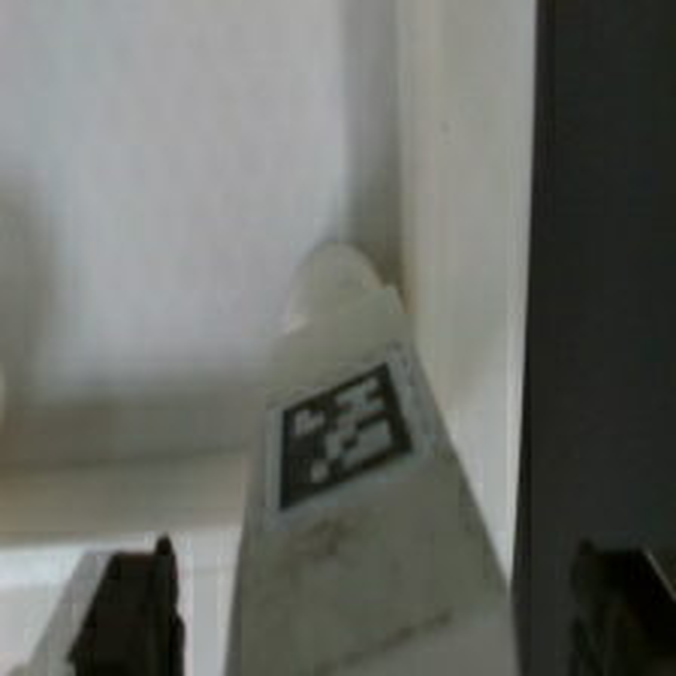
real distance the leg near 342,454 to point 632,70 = 11.5 cm
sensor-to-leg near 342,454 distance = 7.7 cm
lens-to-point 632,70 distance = 13.6 cm
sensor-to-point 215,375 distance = 14.2 cm
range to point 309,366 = 9.8 cm
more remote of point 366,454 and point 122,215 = point 122,215
